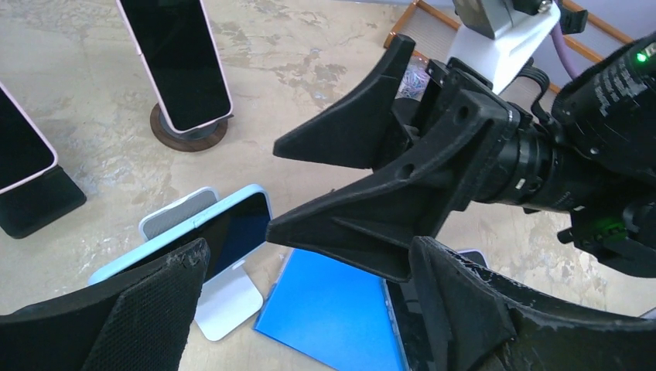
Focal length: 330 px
1. To tow the phone stand near (201,138) closer to the centre of the photo, which side of it should the rope be tied to, right or left?
right
2. Looking at a transparency of this image from the side where it reads correctly, is the phone stand near (201,138) to the right or left?
left
